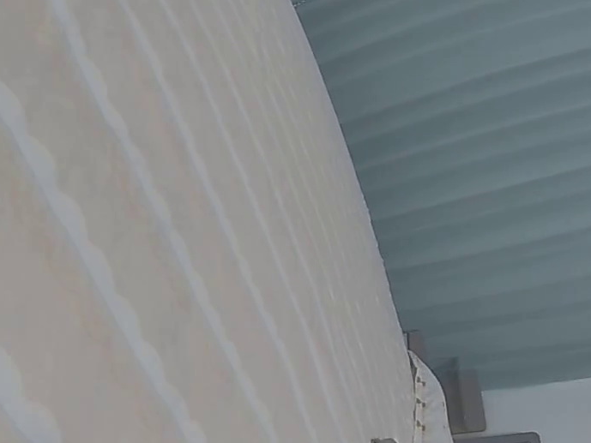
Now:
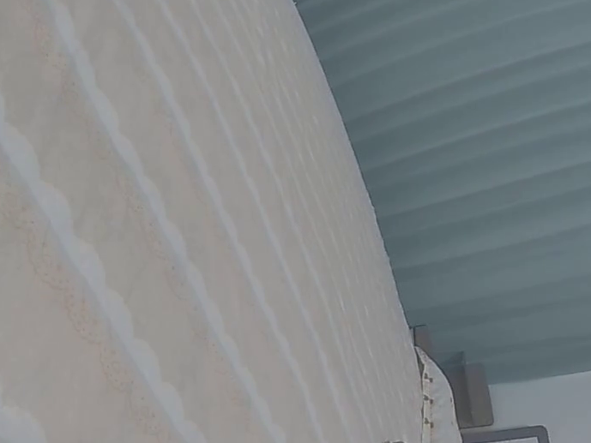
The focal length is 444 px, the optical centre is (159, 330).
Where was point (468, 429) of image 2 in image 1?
[461, 434]
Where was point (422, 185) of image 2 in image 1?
[417, 189]
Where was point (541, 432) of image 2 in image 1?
[534, 438]
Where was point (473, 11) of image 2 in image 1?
[471, 17]
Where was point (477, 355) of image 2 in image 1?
[470, 361]
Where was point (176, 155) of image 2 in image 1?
[164, 128]
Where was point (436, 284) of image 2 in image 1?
[430, 288]
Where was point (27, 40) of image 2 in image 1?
[20, 8]
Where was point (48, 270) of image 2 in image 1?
[30, 217]
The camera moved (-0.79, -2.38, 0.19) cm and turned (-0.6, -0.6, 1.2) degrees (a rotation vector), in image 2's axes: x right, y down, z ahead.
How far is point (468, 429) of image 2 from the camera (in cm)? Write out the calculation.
In image 1: (461, 434)
Lens distortion: too large to triangulate
Estimated depth ~ 153.3 cm
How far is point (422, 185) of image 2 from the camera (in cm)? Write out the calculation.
In image 1: (417, 189)
Lens distortion: too large to triangulate
Estimated depth ~ 134.0 cm
